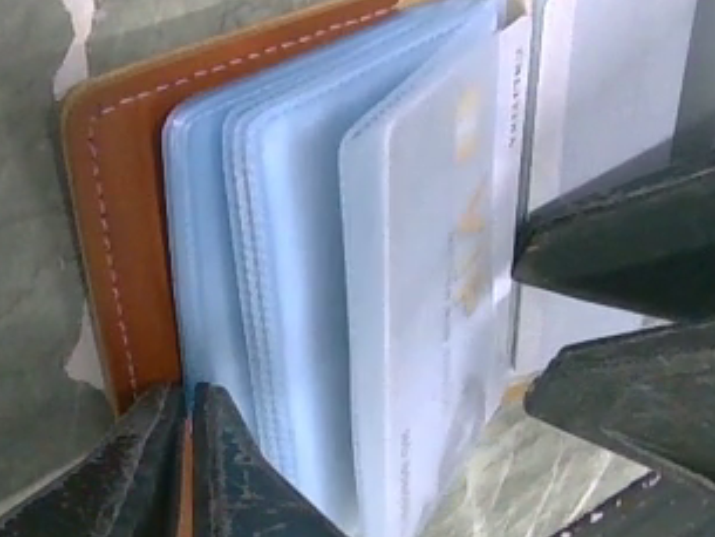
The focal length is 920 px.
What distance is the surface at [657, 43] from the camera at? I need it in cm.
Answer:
18.5
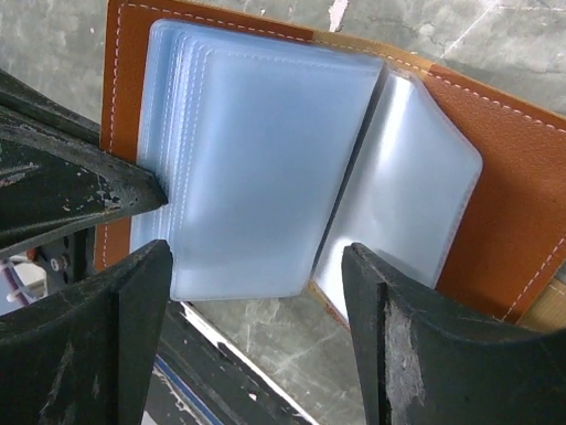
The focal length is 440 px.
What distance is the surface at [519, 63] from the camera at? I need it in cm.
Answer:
12.0
